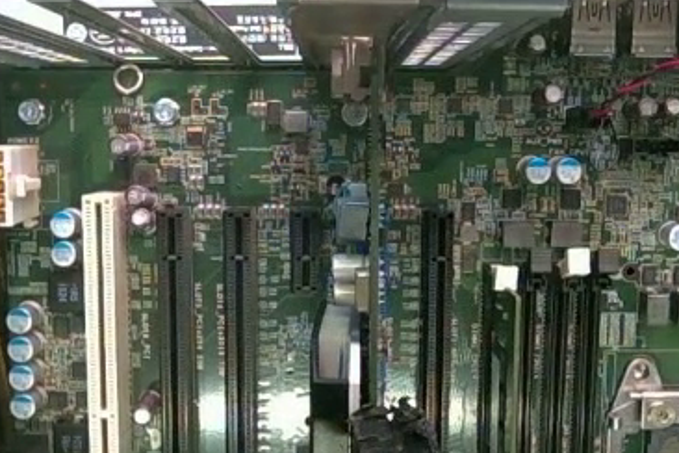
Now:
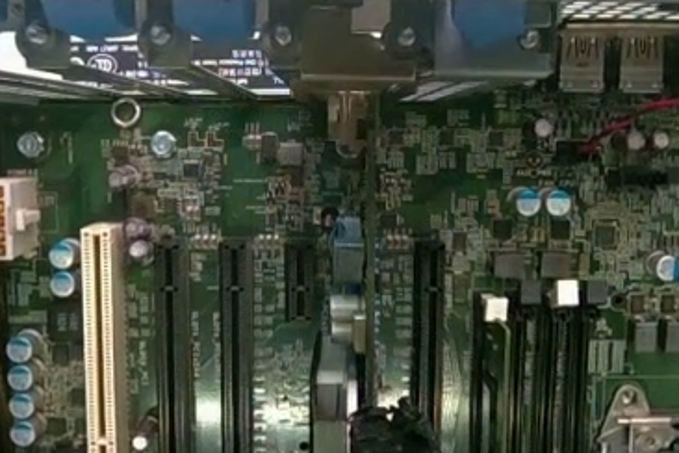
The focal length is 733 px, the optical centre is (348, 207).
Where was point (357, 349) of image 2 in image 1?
[360, 309]
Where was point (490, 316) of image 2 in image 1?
[500, 285]
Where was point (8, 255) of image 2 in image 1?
[8, 221]
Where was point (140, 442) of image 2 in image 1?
[142, 416]
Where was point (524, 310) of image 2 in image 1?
[534, 280]
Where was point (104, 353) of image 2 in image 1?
[106, 323]
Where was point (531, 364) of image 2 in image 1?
[541, 337]
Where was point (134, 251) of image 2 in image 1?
[136, 219]
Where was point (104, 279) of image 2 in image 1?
[106, 247]
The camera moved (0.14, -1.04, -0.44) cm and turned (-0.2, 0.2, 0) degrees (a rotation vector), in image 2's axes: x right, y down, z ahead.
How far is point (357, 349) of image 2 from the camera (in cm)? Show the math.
Match in image 1: (360, 309)
Lens distortion: small
Corrected for the turn = (360, 309) rotated by (0.2, -0.2, 0) degrees = (357, 306)
Disparity in y = 306 - 349 = -43 px
Pixels from centre = 306 - 207 = 99 px
Depth = (focal length · move down - pixels from centre · move ahead) / disparity = (733 · (-1.04) - 99 · (-0.44)) / (-43) = (-762.32 - (-43.56)) / (-43) = -718.76 / (-43) = 16.7 cm
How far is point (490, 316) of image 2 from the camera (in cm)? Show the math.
Match in image 1: (500, 285)
Lens distortion: small
Corrected for the turn = (500, 285) rotated by (0.2, -0.2, 0) degrees = (497, 282)
Disparity in y = 282 - 316 = -34 px
Pixels from centre = 282 - 207 = 75 px
Depth = (focal length · move down - pixels from centre · move ahead) / disparity = (733 · (-1.04) - 75 · (-0.44)) / (-34) = (-762.32 - (-33)) / (-34) = -729.32 / (-34) = 21.5 cm
